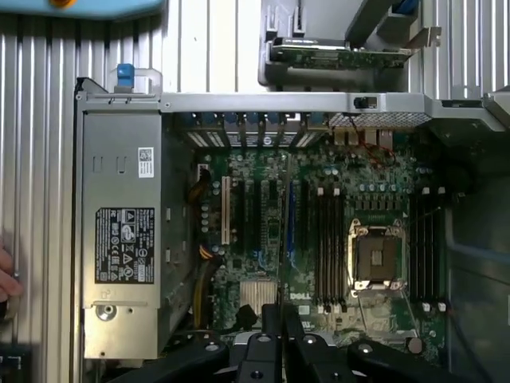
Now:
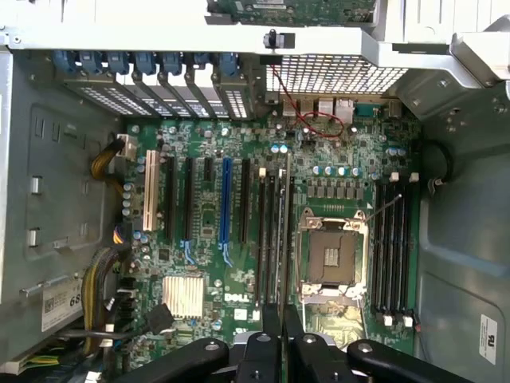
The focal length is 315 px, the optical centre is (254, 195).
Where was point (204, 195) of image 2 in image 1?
[269, 212]
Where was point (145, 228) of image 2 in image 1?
[223, 242]
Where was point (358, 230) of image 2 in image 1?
[397, 235]
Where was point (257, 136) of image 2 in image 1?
[311, 160]
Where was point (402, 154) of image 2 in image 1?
[430, 172]
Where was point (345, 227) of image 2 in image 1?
[386, 233]
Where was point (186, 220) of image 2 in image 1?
[256, 234]
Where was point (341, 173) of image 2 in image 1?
[382, 189]
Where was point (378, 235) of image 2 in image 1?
[413, 239]
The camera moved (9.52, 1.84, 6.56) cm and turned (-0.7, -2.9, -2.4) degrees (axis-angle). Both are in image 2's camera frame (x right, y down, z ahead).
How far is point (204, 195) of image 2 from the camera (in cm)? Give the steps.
Same point in image 1: (269, 212)
Lens distortion: small
Corrected for the turn = (269, 212) rotated by (0.7, 2.9, 2.4) degrees = (284, 209)
Parallax in x = 284 − 204 = 80 px
Pixels from centre = 284 − 254 = 30 px
Depth = (focal length × move right − pixels from centre × move ahead) ÷ parallax = (315 × 9.52 − 30 × 6.56) ÷ 80 = (2998.8 − 196.8) ÷ 80 = 2802 ÷ 80 = 35.0 cm
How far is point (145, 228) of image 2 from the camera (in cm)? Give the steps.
Same point in image 1: (223, 242)
Lens distortion: small
Corrected for the turn = (223, 242) rotated by (0.7, 2.9, 2.4) degrees = (237, 237)
Parallax in x = 237 − 145 = 92 px
Pixels from centre = 237 − 254 = -17 px
Depth = (focal length × move right − pixels from centre × move ahead) ÷ parallax = (315 × 9.52 − (-17) × 6.56) ÷ 92 = (2998.8 − (-111.52)) ÷ 92 = 3110.32 ÷ 92 = 33.8 cm
